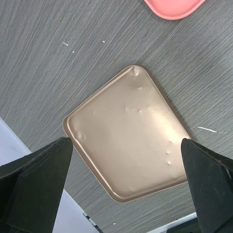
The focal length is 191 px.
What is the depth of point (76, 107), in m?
0.324
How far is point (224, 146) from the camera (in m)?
0.253
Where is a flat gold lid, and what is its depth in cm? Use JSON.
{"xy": [127, 138], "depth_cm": 30.4}
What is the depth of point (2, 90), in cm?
38.1
